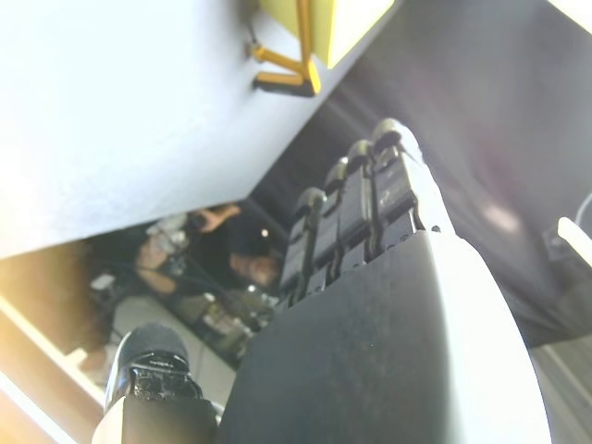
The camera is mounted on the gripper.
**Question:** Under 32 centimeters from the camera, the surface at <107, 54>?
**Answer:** Yes

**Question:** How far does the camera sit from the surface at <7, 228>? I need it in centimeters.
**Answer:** 26.1

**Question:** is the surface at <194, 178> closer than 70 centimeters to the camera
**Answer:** Yes

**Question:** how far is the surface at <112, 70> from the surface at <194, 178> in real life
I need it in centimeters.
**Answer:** 25.2

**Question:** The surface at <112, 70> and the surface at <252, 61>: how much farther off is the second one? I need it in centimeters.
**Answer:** 13.6

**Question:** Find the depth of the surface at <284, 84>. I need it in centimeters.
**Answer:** 38.5

